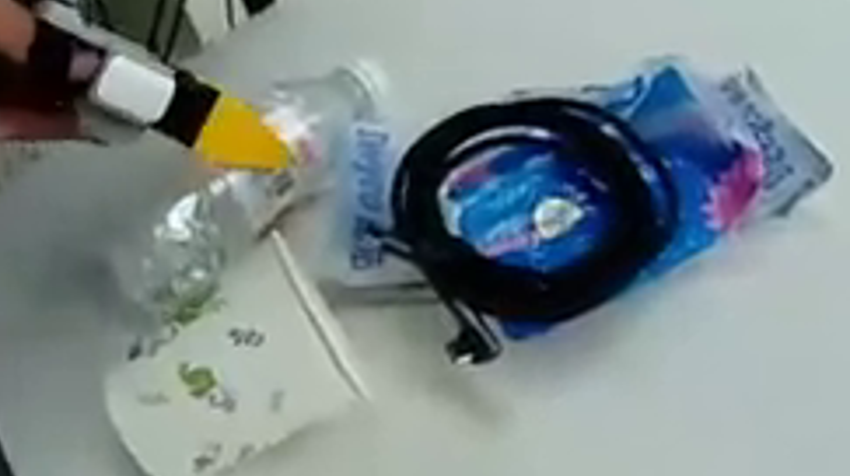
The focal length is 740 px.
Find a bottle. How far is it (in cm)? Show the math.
Location: (173, 271)
Endpoints: (142, 305), (366, 64)
Apparent span = sqrt((366 - 142)^2 + (305 - 64)^2) = 329 px
True span: about 17.2 cm
Distance = focal length * true span / apparent span = 740 * 17.2 / 329 = 38.7 cm
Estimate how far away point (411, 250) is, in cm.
25.6
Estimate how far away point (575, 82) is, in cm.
38.7
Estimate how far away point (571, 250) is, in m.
0.269
